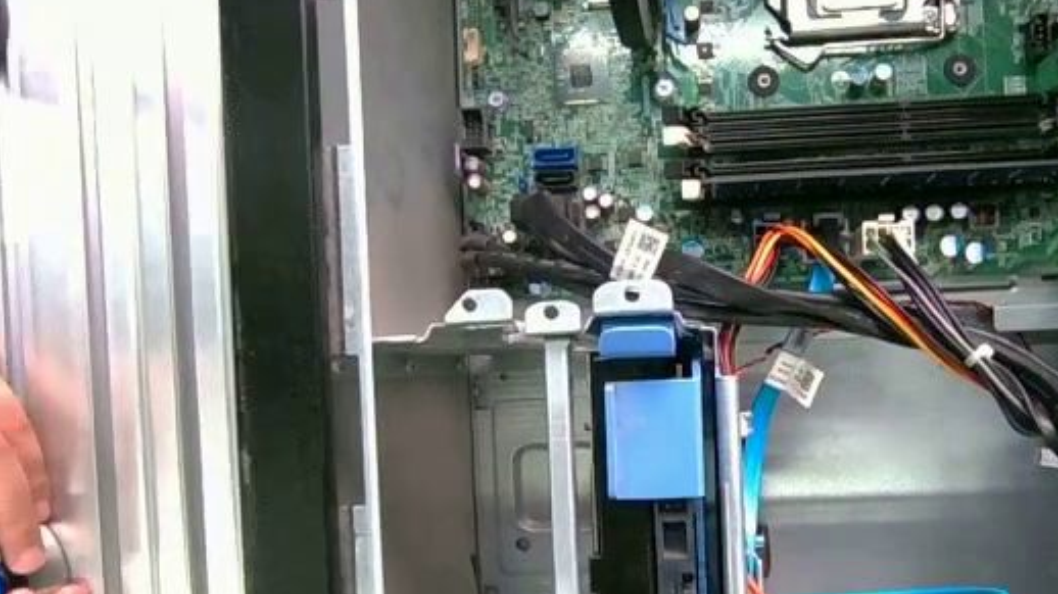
- What distance separates the green motherboard located at (548, 74) from the blue block located at (652, 415)? (in cm)
- From the green motherboard located at (548, 74) to the blue block located at (652, 415) it is 19.4 cm.
- To grasp the blue block located at (652, 415), what opening width is needed? (in cm)
- From the image, the width of the blue block located at (652, 415) is estimated at 2.1 cm.
